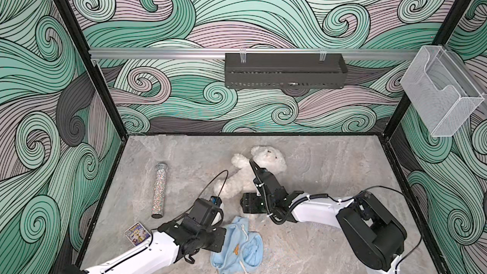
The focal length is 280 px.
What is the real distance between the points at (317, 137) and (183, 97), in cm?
60.9
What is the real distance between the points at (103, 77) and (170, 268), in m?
0.743
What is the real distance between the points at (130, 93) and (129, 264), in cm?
81.3
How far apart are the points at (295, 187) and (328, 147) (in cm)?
26.1
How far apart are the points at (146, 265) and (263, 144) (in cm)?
78.7
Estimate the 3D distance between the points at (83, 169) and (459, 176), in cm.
124.4
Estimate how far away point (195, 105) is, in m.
1.185
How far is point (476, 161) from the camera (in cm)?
81.1
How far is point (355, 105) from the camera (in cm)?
116.5
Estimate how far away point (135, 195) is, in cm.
103.6
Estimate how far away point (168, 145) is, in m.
1.209
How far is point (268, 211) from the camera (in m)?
0.763
